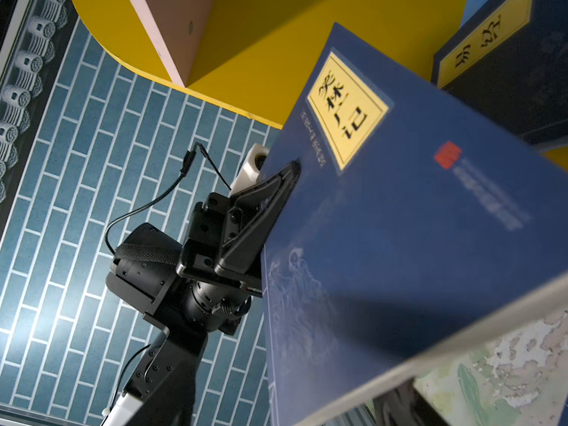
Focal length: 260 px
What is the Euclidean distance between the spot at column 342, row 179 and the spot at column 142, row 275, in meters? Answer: 0.204
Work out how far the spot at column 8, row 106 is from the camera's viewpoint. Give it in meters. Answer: 0.562
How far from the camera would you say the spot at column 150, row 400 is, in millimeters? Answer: 72
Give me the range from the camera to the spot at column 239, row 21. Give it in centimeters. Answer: 26.4
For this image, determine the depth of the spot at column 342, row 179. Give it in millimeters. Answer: 106
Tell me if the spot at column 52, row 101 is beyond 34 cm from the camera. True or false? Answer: true
